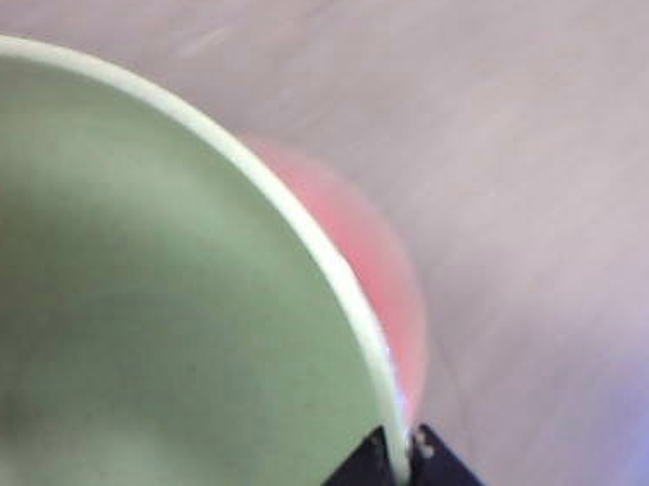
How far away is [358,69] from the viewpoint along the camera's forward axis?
380 millimetres

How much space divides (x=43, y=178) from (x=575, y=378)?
0.258 m

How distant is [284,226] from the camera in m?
0.142

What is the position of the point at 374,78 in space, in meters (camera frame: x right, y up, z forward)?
(0.024, 0.078, 0.379)

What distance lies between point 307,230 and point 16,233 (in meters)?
0.076

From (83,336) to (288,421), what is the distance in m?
0.052

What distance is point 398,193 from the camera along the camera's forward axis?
1.202 feet

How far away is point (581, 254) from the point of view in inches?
13.87

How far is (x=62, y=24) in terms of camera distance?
399mm

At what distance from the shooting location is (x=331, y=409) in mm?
152

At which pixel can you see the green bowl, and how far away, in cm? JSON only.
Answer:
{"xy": [80, 380], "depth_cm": 18.0}

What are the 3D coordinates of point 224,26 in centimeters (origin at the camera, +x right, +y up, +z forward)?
(-4.7, 10.3, 39.1)

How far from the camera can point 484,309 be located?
35.2 centimetres

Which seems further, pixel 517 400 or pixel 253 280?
pixel 517 400

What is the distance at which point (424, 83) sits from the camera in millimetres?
376

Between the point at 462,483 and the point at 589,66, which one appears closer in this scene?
the point at 462,483

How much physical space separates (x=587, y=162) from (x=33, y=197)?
270 mm

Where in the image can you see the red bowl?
[388,285]

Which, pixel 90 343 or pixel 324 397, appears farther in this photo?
pixel 90 343
